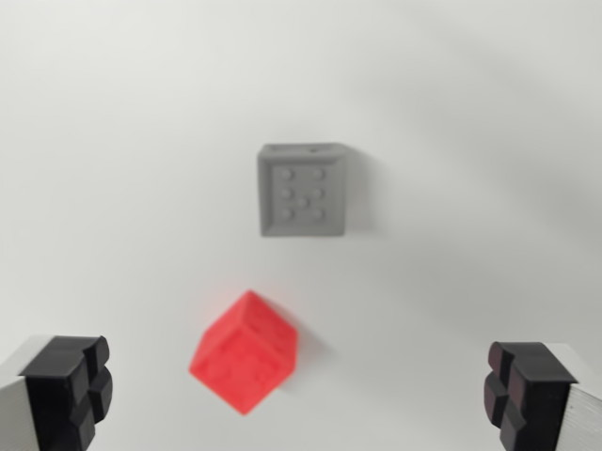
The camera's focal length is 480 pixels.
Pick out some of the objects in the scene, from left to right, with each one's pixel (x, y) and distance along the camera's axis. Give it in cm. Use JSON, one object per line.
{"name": "red cube", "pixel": [250, 349], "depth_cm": 32.7}
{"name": "gray cube", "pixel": [302, 186], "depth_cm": 29.8}

